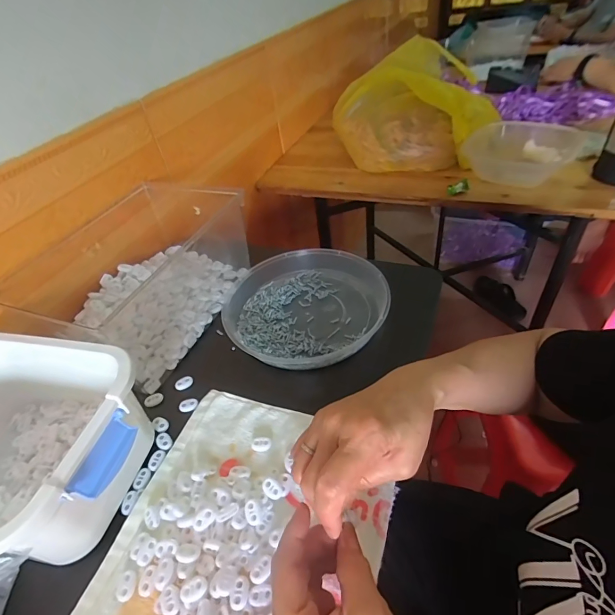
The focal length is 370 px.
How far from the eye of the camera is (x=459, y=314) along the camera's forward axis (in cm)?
170.5

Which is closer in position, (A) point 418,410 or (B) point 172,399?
(A) point 418,410

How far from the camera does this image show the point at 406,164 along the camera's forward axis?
88.7 centimetres

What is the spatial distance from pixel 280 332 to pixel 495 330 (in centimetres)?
151.7

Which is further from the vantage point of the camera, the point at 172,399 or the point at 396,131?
the point at 396,131

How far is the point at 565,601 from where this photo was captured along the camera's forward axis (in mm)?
250

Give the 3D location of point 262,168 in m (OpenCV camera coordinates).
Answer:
(-0.124, -0.388, 1.042)

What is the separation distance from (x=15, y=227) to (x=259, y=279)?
0.329m

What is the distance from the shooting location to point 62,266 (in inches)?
21.09

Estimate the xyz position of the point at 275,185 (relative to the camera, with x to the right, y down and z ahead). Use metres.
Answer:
(-0.080, -0.308, 0.943)

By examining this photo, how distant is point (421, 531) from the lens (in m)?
0.523

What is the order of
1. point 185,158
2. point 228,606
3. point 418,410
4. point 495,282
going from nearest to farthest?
point 418,410 < point 228,606 < point 185,158 < point 495,282

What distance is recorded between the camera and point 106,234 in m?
0.586

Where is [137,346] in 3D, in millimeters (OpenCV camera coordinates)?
(-237, 55, 523)

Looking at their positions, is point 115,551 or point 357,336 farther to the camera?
point 357,336

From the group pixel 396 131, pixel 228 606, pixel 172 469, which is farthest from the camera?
pixel 396 131

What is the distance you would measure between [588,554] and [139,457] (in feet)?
1.338

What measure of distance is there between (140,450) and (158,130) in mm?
549

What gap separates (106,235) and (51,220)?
8.0cm

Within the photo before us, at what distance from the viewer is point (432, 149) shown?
851 millimetres

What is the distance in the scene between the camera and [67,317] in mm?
544

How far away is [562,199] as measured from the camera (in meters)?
0.749

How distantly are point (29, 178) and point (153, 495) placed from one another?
16.61 inches
